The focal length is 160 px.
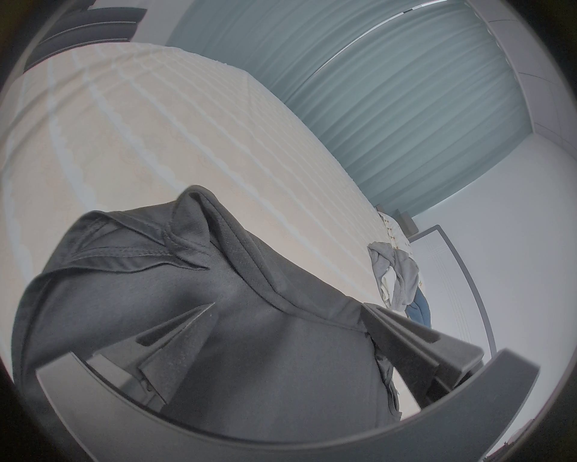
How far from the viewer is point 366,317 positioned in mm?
80

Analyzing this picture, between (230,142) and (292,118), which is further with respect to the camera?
(292,118)

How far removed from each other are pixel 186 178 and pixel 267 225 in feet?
0.37

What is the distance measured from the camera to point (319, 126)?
3.752 feet

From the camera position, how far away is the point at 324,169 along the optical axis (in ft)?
1.90

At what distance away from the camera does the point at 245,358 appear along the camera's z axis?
102mm

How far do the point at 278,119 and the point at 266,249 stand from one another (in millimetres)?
566

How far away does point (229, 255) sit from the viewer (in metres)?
0.13

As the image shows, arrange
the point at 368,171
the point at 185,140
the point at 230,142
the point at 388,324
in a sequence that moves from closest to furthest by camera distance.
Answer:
the point at 388,324 → the point at 185,140 → the point at 230,142 → the point at 368,171

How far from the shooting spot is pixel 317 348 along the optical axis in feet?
0.51

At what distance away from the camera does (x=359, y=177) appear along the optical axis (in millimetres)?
1336

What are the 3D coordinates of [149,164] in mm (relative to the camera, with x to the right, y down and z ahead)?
(-142, -68, 119)

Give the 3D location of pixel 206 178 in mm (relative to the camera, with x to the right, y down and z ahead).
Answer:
(-95, -62, 167)

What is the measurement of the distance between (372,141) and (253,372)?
5.019ft

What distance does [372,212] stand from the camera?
3.219ft

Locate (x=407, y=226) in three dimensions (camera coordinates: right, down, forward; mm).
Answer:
(1216, -44, 1350)

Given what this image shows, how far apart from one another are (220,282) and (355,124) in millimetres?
1450

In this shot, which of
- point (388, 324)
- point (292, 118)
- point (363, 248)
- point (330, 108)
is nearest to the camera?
point (388, 324)

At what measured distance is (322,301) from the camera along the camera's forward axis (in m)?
0.20

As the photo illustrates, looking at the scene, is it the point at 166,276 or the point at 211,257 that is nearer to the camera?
the point at 166,276

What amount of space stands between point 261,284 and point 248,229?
0.214 ft

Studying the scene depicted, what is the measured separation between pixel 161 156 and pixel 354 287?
0.37m

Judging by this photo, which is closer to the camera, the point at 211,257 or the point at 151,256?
the point at 151,256
